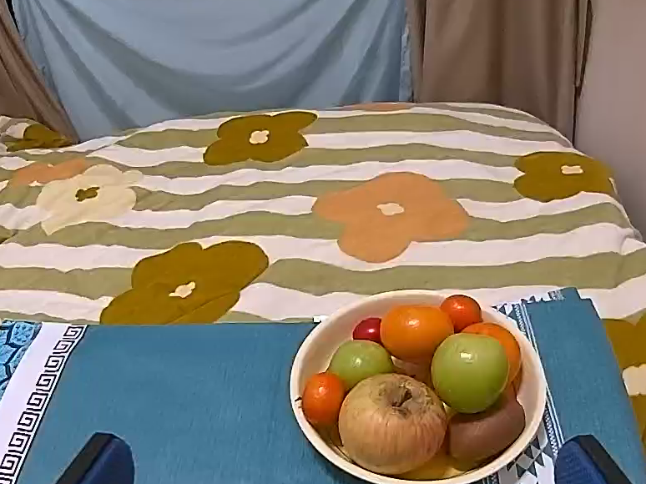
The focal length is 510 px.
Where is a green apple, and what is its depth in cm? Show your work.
Position in the image: (471, 369)
Edge pixels: (470, 334), (470, 413)
Apparent span = 413 - 334 = 79 px
True span ≈ 5.5 cm
Distance from the camera = focal length · true span / apparent span = 510 · 5.5 / 79 = 35.5 cm
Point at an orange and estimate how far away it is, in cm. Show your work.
Position in the image: (411, 331)
Edge pixels: (417, 306), (417, 363)
Apparent span = 363 - 306 = 57 px
True span ≈ 4.4 cm
Distance from the camera = focal length · true span / apparent span = 510 · 4.4 / 57 = 39.4 cm
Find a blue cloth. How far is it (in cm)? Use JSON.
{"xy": [285, 11], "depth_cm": 142.5}
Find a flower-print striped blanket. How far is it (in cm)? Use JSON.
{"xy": [290, 214], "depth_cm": 97.8}
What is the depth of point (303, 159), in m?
1.146
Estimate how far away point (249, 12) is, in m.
1.422
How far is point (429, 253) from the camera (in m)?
0.875
